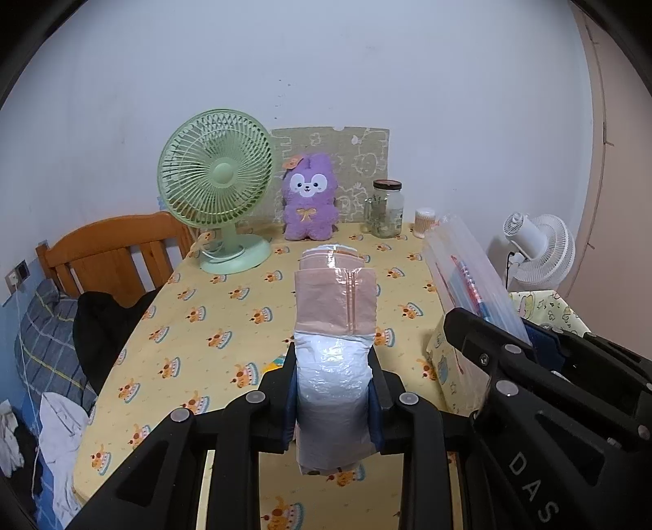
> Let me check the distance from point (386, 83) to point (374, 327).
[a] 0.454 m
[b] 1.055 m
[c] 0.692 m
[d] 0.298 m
[c]
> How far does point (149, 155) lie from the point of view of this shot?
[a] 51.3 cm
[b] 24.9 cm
[a]
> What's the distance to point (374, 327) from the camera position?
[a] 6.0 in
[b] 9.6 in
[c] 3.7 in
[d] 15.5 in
[c]
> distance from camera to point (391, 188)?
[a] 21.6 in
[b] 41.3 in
[a]
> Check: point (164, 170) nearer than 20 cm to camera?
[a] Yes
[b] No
[b]
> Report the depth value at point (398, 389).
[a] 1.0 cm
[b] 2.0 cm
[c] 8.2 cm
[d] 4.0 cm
[c]
